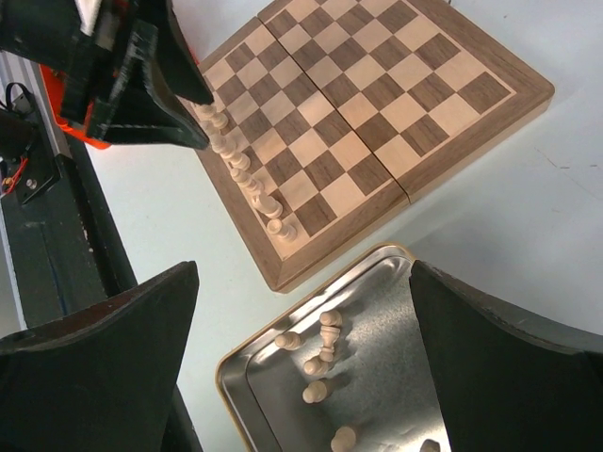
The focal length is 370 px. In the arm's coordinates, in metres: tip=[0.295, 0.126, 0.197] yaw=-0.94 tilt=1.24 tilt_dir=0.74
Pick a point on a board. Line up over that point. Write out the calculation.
Board: pixel (356, 103)
Going straight down, the gripper lands at: (370, 314)
Gap right in the picture ~ 0.002 m
Gap up in the picture ~ 0.191 m
Picture right, in the arm's axes = (cos(yaw), sin(yaw)) = (cos(-0.94), sin(-0.94)) = (0.590, -0.808)
Picture up, in the arm's axes = (-sin(yaw), cos(yaw)) = (0.808, 0.590)
Move = gap right * picture right + gap up * picture up = 0.002 * (0.590, -0.808) + 0.191 * (0.808, 0.590) = (0.156, 0.111) m
New position = tip + move = (0.295, 0.126) + (0.156, 0.111) = (0.451, 0.237) m
Length of the move = sqrt(0.156**2 + 0.111**2) = 0.191 m
Already lined up (within 0.02 m)? 0.191 >= 0.02, so no
